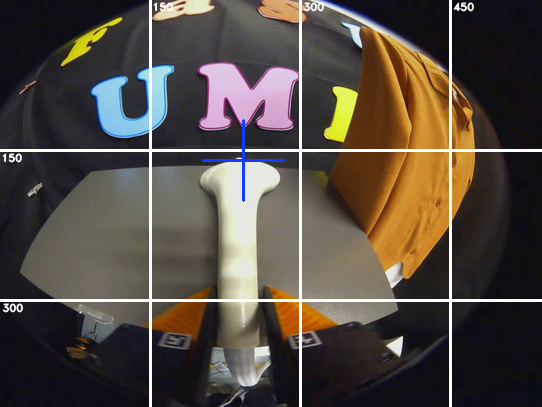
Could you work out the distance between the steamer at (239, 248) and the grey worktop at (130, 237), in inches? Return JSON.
{"answer_in": 5.5}
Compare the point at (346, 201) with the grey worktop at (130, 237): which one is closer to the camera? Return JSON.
{"answer": "grey worktop at (130, 237)"}
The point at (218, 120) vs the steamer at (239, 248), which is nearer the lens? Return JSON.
{"answer": "steamer at (239, 248)"}
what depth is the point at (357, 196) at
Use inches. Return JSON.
{"answer_in": 10.2}
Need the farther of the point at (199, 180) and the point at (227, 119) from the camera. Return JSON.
{"answer": "point at (227, 119)"}
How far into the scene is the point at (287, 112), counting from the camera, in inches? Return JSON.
{"answer_in": 24.5}
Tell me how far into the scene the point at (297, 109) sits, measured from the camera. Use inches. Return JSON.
{"answer_in": 24.6}
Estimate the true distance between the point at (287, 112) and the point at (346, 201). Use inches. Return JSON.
{"answer_in": 20.3}
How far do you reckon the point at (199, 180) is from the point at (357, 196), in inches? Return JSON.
{"answer_in": 9.8}
